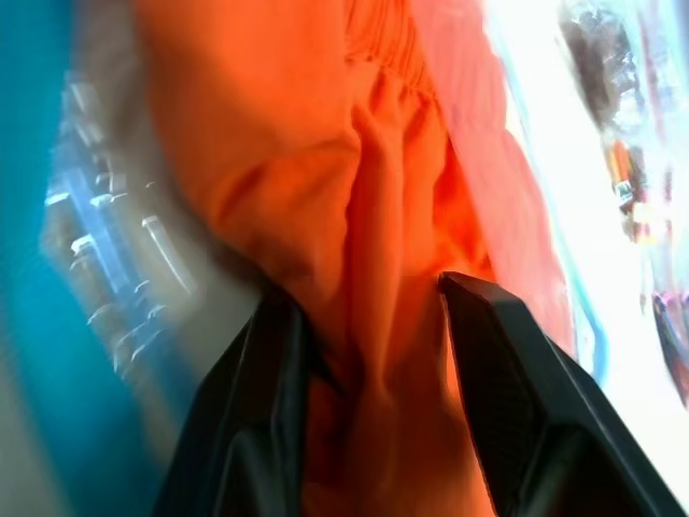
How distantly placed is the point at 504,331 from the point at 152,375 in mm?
64

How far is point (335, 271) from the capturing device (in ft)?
0.252

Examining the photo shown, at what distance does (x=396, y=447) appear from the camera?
0.081 meters

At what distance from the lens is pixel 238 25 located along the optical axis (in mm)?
64

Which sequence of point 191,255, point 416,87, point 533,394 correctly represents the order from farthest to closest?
point 416,87, point 191,255, point 533,394

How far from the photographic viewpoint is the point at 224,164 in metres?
0.070

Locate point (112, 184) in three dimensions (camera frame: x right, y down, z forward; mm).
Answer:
(-42, -14, 79)

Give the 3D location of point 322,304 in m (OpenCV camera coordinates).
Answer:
(-0.003, 0.008, 0.077)

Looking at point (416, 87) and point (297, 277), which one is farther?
point (416, 87)

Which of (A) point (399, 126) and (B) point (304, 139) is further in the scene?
(A) point (399, 126)

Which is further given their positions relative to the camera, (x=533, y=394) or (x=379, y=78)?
(x=379, y=78)

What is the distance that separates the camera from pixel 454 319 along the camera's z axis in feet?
0.285

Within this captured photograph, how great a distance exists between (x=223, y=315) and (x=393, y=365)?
0.118 ft

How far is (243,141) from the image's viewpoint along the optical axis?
6.8 centimetres

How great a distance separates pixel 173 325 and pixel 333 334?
1.24 inches

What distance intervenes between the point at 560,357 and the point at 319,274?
4.1cm

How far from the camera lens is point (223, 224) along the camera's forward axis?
0.076 meters

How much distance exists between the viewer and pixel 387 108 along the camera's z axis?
0.102m

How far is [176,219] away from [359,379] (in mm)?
48

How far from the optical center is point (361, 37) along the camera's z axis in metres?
0.105

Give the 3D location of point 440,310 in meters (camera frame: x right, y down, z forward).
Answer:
(0.023, 0.012, 0.093)

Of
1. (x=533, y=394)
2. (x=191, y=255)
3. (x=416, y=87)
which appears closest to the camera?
(x=533, y=394)

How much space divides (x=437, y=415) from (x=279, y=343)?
38mm
